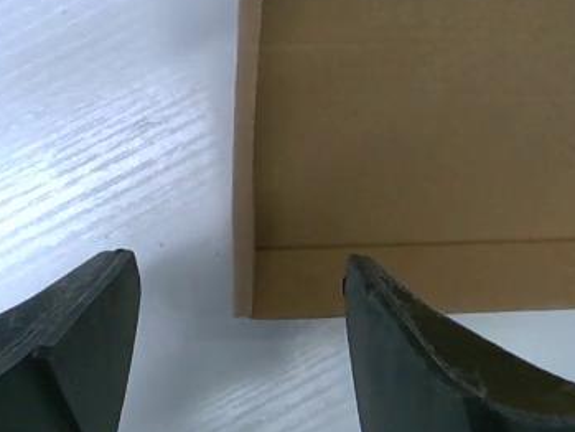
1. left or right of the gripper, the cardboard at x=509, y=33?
Right.
